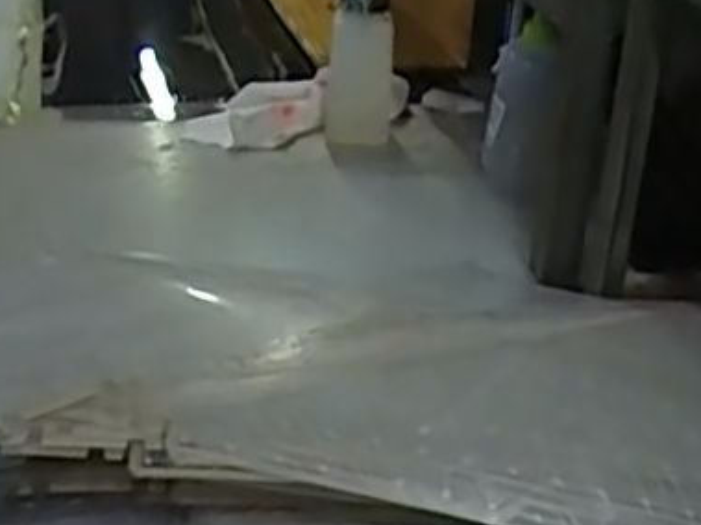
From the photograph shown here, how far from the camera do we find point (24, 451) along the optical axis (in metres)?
0.429

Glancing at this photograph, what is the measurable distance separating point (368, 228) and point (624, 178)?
25.4cm

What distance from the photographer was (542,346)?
519mm

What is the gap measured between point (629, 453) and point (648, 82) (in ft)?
0.714

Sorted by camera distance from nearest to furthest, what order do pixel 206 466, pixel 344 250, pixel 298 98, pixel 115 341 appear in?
pixel 206 466
pixel 115 341
pixel 344 250
pixel 298 98

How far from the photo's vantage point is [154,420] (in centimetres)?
43.9

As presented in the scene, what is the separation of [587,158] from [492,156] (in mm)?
239

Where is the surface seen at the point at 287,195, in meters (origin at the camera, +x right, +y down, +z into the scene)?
(-0.050, -0.054, 0.867)

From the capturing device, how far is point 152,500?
1.503 ft

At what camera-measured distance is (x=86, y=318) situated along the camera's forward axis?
1.664 ft

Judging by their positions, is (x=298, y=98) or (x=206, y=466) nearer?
(x=206, y=466)

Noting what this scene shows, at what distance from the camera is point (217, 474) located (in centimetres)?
43.5

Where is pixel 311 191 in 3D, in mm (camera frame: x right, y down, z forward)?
(-31, -57, 875)

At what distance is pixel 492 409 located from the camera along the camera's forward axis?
0.474 meters

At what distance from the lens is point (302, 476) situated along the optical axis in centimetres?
43.1

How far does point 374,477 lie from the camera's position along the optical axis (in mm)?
436

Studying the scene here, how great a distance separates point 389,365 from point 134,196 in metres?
0.408

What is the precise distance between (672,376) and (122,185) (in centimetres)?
48.6

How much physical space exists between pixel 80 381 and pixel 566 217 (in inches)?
13.40

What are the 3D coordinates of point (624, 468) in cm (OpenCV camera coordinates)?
(11.5, 8.7, 45.7)

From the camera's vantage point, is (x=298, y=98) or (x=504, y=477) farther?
(x=298, y=98)

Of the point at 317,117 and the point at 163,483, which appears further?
the point at 317,117

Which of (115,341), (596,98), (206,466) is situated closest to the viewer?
(206,466)
